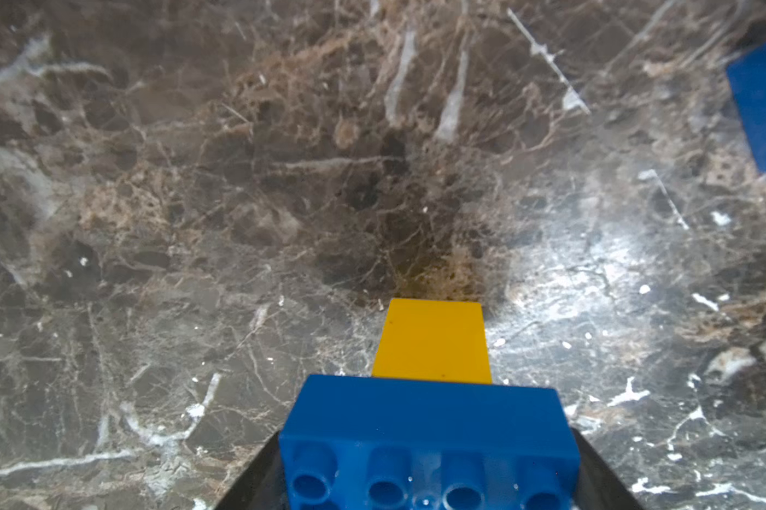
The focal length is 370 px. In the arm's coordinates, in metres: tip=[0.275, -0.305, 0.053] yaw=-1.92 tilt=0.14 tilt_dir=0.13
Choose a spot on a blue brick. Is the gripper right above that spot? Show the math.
Blue brick: at (429, 426)
Spot straight below the gripper: (424, 451)
Offset right in the picture: about 0.002 m
Offset up in the picture: about 0.017 m
Picture right, in the arm's axes = (cos(yaw), sin(yaw)) = (cos(-1.92), sin(-1.92)) = (-0.342, -0.940)
Picture up, in the arm's axes = (-sin(yaw), cos(yaw)) = (0.940, -0.342)
Move = offset right * picture right + offset up * picture up = 0.002 * (-0.342, -0.940) + 0.017 * (0.940, -0.342) = (0.015, -0.008) m
Target = tip + move = (0.275, -0.305) + (0.015, -0.008) = (0.290, -0.313) m
Length of the move = sqrt(0.015^2 + (-0.008)^2) = 0.017 m
Lined up (within 0.02 m)? 0.017 < 0.02, so yes
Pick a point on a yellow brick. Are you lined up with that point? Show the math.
Yellow brick: at (432, 341)
Spot straight below the gripper: (424, 451)
Offset right in the picture: about 0.001 m
Offset up in the picture: about 0.017 m
Picture right, in the arm's axes = (cos(yaw), sin(yaw)) = (cos(-1.92), sin(-1.92)) = (-0.342, -0.940)
Picture up, in the arm's axes = (-sin(yaw), cos(yaw)) = (0.940, -0.342)
Move = offset right * picture right + offset up * picture up = 0.001 * (-0.342, -0.940) + 0.017 * (0.940, -0.342) = (0.016, -0.007) m
Target = tip + move = (0.275, -0.305) + (0.016, -0.007) = (0.291, -0.312) m
Length of the move = sqrt(0.016^2 + (-0.007)^2) = 0.017 m
Lined up (within 0.02 m)? 0.017 < 0.02, so yes
